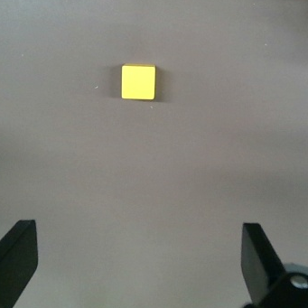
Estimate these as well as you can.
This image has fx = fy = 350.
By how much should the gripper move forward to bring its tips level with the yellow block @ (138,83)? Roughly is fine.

Around 37 cm forward.

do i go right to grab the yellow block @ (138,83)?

no

